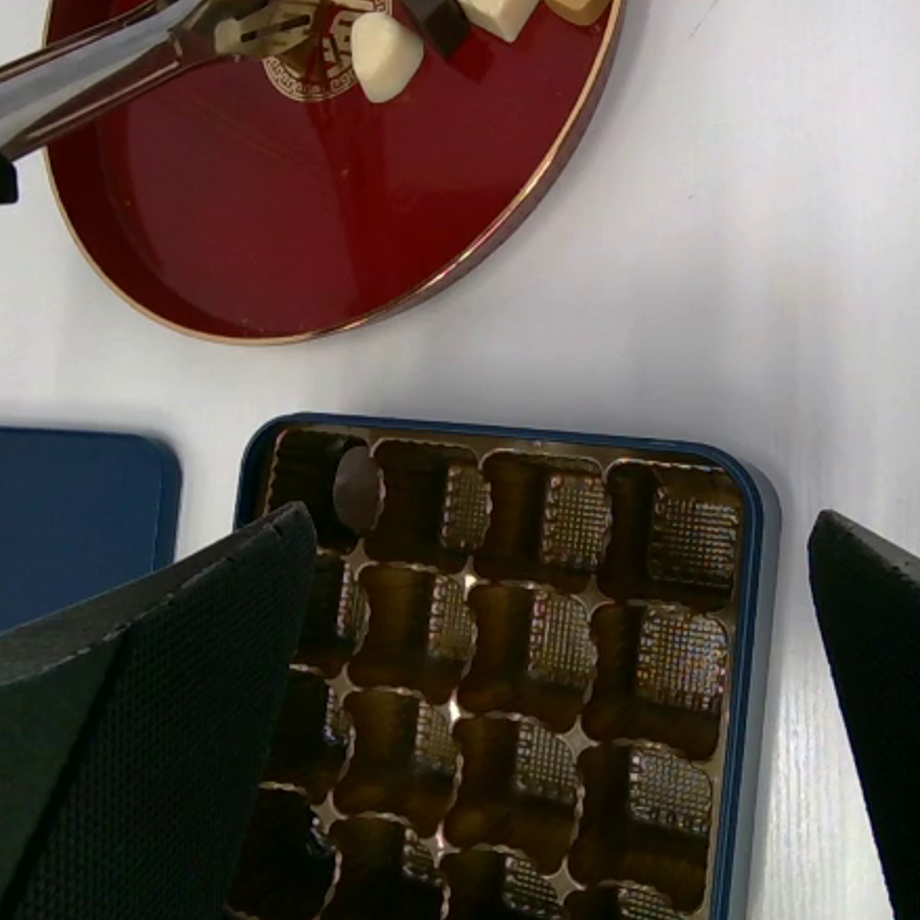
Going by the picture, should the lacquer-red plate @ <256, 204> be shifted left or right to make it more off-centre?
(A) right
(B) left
(B) left
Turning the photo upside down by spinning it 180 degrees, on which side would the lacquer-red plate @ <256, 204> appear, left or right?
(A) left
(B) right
(B) right
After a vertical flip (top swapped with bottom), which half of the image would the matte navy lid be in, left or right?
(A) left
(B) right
(A) left
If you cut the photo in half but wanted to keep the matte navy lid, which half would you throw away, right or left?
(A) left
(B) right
(B) right
